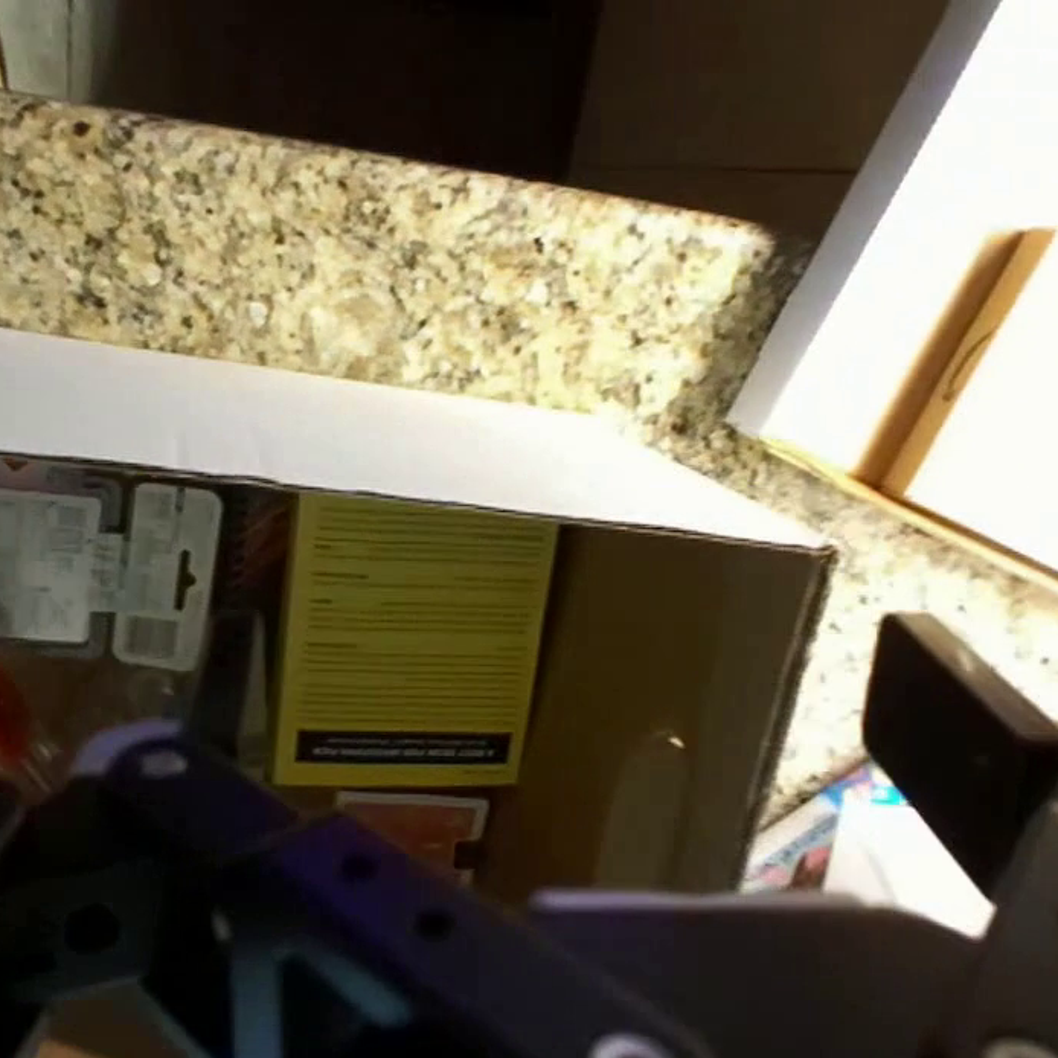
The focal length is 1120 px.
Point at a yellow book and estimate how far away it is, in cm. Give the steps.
Location: (413, 612)
Opposite edges: (283, 636), (536, 664)
Span in pixels = sqrt((536 - 283)^2 + (664 - 636)^2) = 255 px
Real span ≈ 13.5 cm
Distance = focal length * real span / span in pixels = 1120 * 13.5 / 255 = 59.3 cm
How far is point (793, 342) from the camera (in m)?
0.60
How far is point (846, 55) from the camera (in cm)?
76.2
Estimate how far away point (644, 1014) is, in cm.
7.4
